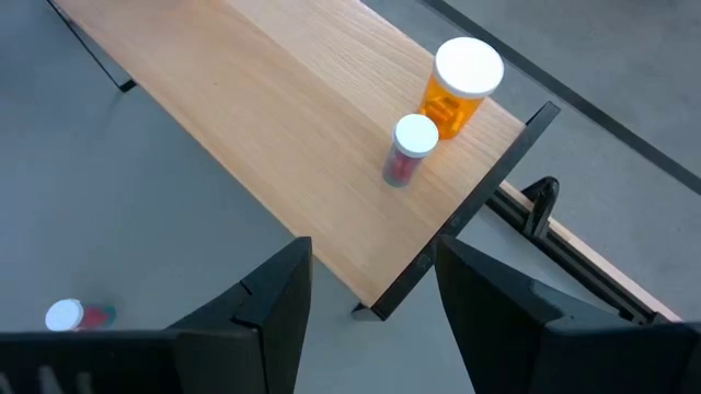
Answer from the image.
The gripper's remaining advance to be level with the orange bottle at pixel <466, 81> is 13.7 cm.
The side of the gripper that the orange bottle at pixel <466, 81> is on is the right.
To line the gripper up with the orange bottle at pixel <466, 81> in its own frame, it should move 6.3 cm right and 4.5 cm up.
